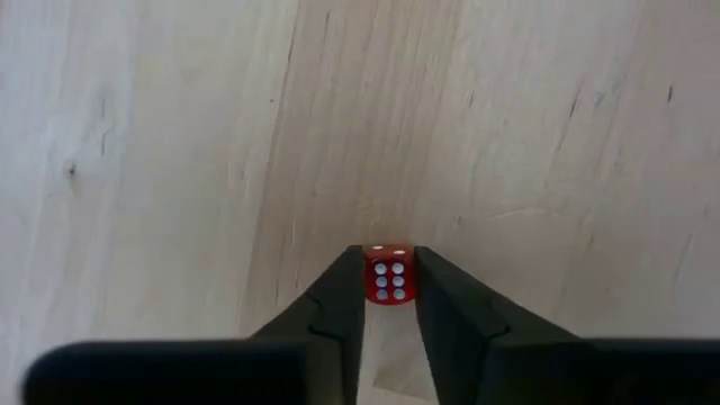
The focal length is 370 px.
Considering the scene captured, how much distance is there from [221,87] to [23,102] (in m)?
0.066

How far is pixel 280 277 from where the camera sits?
112 millimetres

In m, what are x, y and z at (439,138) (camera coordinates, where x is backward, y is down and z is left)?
(-0.102, -0.017, -0.023)

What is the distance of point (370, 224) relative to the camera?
0.350ft

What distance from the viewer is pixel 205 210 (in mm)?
112

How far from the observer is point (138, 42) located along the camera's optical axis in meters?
0.108

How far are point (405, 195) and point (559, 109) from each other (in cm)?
4.7

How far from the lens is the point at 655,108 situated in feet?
0.314

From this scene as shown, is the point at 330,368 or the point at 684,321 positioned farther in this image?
the point at 684,321

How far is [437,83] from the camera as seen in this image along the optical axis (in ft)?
0.329

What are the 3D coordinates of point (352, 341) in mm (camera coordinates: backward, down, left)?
(-68, 27, 1)

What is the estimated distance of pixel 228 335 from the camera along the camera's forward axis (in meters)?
0.116

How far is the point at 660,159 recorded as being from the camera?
0.097 meters

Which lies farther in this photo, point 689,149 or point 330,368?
point 689,149

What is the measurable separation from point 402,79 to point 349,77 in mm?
15

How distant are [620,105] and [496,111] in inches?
1.26

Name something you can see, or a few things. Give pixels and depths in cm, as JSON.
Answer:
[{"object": "tiny red die", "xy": [389, 276], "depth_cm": 10.2}]

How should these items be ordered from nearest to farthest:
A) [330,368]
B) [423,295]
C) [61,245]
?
[330,368] → [423,295] → [61,245]
